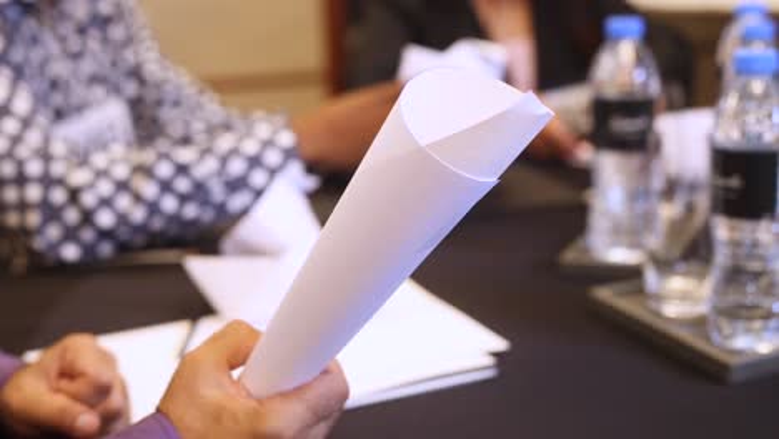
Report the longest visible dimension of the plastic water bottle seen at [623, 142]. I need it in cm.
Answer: 20.5 cm
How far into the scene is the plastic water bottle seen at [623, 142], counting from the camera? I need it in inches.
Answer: 41.3 in
